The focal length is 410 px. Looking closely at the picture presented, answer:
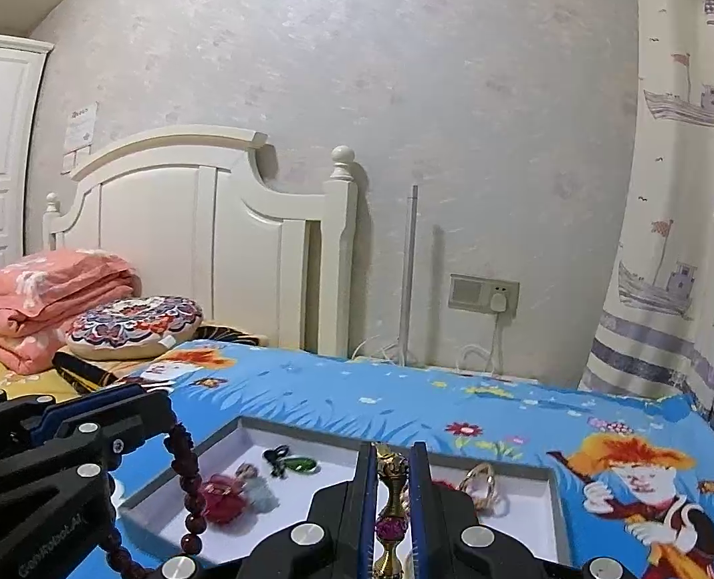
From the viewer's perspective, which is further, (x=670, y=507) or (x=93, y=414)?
(x=670, y=507)

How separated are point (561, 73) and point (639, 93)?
10.60 inches

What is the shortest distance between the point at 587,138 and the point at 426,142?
0.41 metres

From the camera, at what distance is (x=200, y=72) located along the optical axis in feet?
4.04

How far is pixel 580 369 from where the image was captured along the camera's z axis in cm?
94.7

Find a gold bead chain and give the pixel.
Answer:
[386,571]

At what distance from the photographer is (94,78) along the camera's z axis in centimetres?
144.1

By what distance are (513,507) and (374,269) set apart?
0.85 meters

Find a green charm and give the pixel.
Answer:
[293, 463]

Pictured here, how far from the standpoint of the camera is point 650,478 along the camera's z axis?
302 millimetres

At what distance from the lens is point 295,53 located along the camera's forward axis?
3.630 feet

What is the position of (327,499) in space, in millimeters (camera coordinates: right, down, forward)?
(-7, 47, 85)

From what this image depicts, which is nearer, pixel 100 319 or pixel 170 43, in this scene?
pixel 100 319

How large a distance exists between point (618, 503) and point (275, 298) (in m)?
1.01

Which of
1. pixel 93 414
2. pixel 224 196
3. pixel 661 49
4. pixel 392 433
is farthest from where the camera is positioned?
pixel 224 196

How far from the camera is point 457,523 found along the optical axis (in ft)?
0.24

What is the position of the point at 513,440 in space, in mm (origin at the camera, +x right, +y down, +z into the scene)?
(166, 158, 397)

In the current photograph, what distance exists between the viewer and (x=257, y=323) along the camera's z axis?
1199 millimetres

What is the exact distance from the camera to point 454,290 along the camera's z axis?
103.4 centimetres
